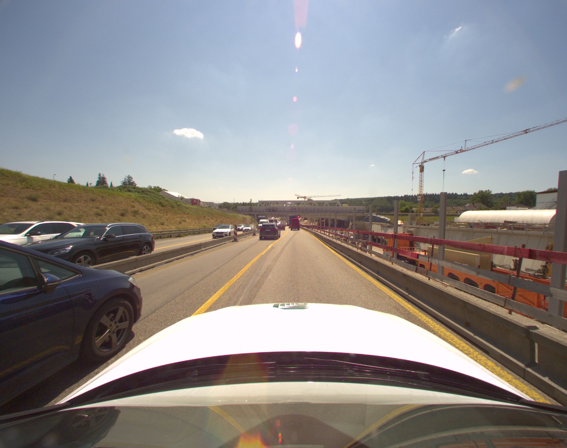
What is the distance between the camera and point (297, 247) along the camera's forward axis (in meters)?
13.4

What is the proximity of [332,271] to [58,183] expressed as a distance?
3253 centimetres

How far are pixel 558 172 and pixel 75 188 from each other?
37.8m

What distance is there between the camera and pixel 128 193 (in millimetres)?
36813

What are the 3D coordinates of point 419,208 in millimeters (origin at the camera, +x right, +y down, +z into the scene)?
(44722, -4646, 72108)

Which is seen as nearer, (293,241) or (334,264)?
(334,264)

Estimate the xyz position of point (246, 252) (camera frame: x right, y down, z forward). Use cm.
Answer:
(-214, 155, 1111)

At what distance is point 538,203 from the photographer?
67568 mm

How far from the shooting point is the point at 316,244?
1486cm

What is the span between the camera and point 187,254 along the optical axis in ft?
33.6

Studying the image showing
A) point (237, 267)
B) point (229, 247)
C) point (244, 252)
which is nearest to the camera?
point (237, 267)

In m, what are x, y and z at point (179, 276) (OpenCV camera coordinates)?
(-3.17, 1.56, 6.24)

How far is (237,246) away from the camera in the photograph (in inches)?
562

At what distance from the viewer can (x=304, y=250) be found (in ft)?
39.5

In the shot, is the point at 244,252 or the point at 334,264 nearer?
the point at 334,264

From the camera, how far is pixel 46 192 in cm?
2037

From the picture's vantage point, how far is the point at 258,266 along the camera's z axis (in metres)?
7.41

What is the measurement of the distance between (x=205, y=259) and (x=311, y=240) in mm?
11543

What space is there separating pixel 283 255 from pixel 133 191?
40.4 meters

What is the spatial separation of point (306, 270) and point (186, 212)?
43.9 meters

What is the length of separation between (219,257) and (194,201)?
65.0 m

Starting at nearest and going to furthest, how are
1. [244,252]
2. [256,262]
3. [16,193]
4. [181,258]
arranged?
1. [256,262]
2. [181,258]
3. [244,252]
4. [16,193]

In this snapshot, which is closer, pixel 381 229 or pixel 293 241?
pixel 293 241
